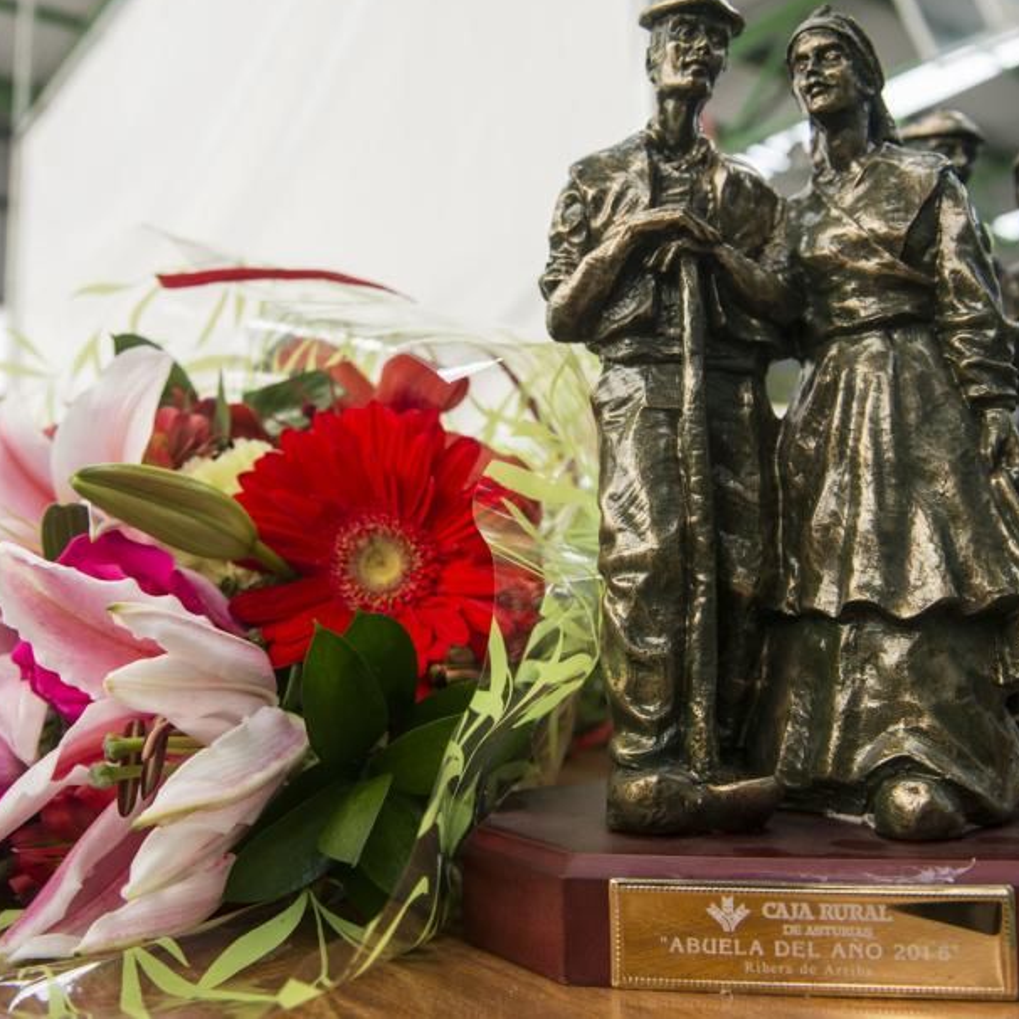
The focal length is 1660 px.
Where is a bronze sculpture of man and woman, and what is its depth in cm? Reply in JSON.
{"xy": [811, 510], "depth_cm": 55.3}
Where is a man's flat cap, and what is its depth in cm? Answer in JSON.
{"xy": [693, 5], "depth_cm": 55.7}
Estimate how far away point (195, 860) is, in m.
0.458
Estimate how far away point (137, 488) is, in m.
0.488
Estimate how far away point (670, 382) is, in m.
0.549
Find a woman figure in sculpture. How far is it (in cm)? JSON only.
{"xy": [890, 485], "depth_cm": 54.2}
